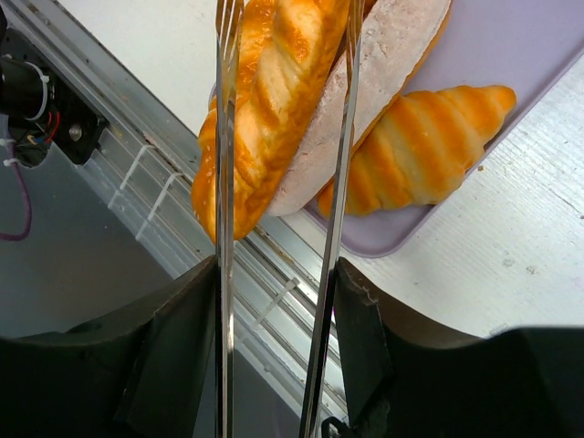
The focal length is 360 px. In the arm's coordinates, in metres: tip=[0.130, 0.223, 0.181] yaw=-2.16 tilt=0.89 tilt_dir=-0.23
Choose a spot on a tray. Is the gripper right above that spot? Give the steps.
Tray: pixel (520, 45)
Spot straight below the gripper: (364, 232)
Offset right in the image ≈ 0.108 m
Offset up in the image ≈ 0.136 m
Image right, in the arm's axes = (cos(yaw), sin(yaw)) = (cos(-2.16), sin(-2.16)) = (-0.556, -0.831)
Image up, in the arm's axes = (-sin(yaw), cos(yaw)) = (0.831, -0.556)
Move = offset right · image right + offset up · image up = 0.108 · (-0.556, -0.831) + 0.136 · (0.831, -0.556) = (0.053, -0.165) m
Target = tip + move = (0.130, 0.223) + (0.053, -0.165) = (0.183, 0.058) m
Distance to move = √(0.053² + (-0.165)²) = 0.173 m
Lined up (within 0.02 m)? 0.173 ≥ 0.02, so no
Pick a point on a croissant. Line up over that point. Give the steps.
Croissant: pixel (414, 159)
Spot straight below the gripper: (364, 232)
Offset right in the image ≈ 0.044 m
Offset up in the image ≈ 0.055 m
Image right, in the arm's axes = (cos(yaw), sin(yaw)) = (cos(-2.16), sin(-2.16)) = (-0.556, -0.831)
Image up, in the arm's axes = (-sin(yaw), cos(yaw)) = (0.831, -0.556)
Move = offset right · image right + offset up · image up = 0.044 · (-0.556, -0.831) + 0.055 · (0.831, -0.556) = (0.021, -0.067) m
Target = tip + move = (0.130, 0.223) + (0.021, -0.067) = (0.151, 0.156) m
Distance to move = √(0.021² + (-0.067)²) = 0.070 m
Lined up before moving (within 0.02 m)? 0.070 ≥ 0.02, so no
